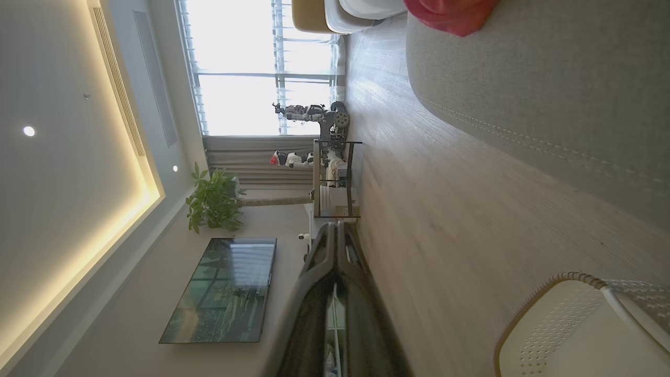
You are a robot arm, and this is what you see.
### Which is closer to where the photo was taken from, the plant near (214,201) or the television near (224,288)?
The television.

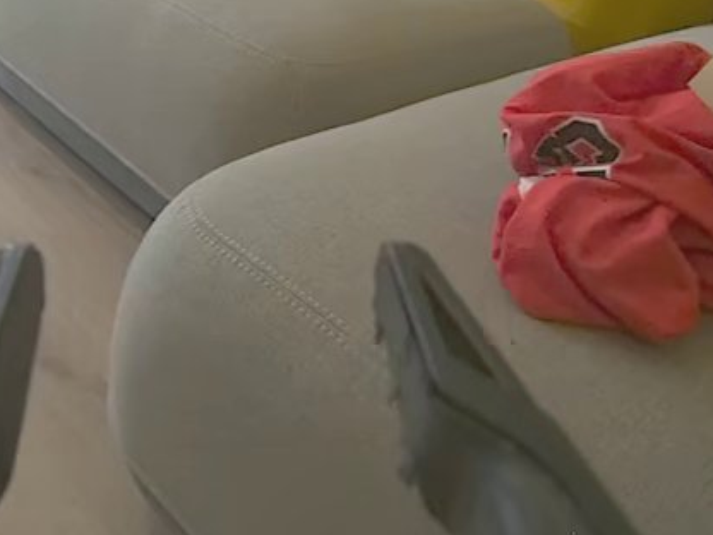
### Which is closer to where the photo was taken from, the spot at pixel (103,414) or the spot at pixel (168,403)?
The spot at pixel (168,403).

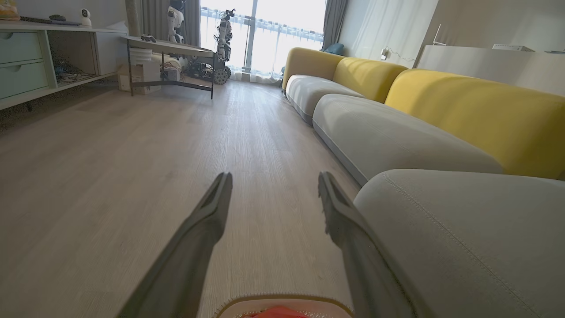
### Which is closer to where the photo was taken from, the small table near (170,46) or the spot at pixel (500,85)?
The spot at pixel (500,85).

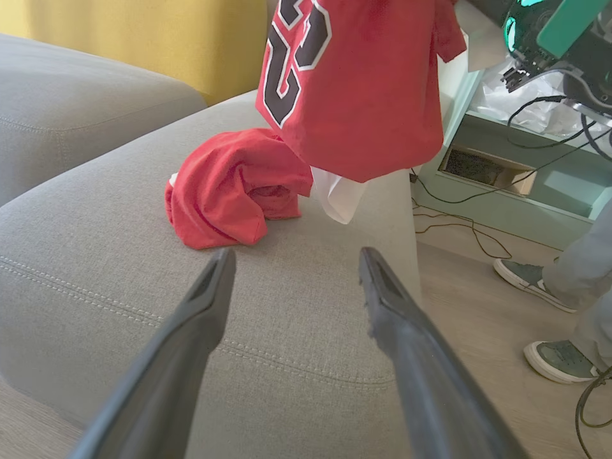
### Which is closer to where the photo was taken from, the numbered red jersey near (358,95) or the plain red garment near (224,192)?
The numbered red jersey.

